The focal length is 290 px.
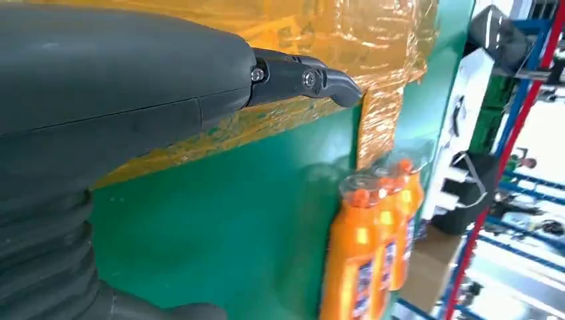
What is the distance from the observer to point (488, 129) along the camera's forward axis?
2565mm

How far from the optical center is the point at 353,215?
40.0cm

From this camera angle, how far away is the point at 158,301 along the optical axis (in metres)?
0.24

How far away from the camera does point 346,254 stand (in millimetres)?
407

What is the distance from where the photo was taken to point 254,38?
8.80 inches

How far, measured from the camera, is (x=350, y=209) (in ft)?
1.31

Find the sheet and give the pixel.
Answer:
(346,33)

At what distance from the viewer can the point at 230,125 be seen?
0.24 m
